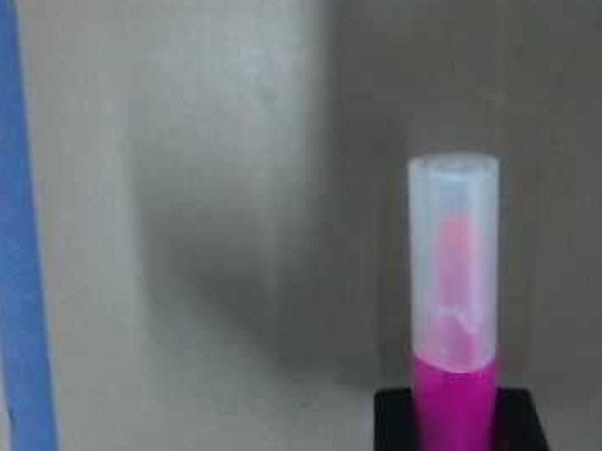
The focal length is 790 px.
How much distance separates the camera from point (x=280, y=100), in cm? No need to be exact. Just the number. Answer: 15
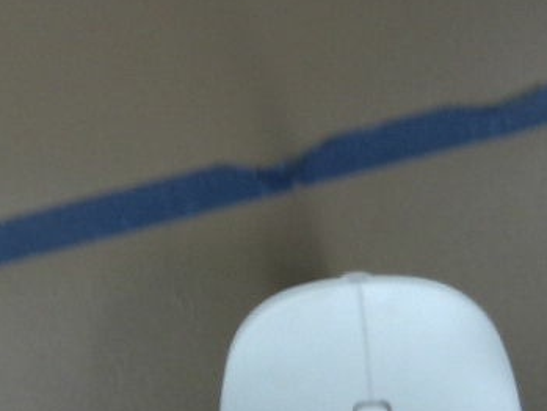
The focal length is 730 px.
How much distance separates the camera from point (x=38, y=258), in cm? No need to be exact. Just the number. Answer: 17
